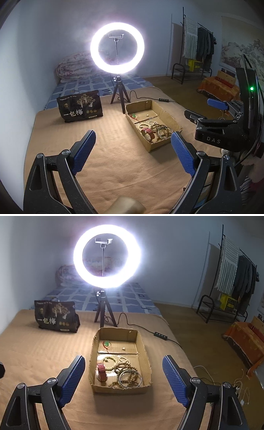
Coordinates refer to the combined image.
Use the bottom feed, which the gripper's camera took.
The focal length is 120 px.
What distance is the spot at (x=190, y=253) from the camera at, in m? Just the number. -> 1.53
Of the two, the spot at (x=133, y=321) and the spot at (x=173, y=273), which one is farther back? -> spot at (x=173, y=273)
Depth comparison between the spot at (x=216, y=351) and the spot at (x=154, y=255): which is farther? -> spot at (x=154, y=255)
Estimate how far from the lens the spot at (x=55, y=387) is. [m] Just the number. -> 0.06
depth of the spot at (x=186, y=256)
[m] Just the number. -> 1.56
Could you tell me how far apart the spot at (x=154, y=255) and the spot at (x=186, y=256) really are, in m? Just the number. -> 0.57
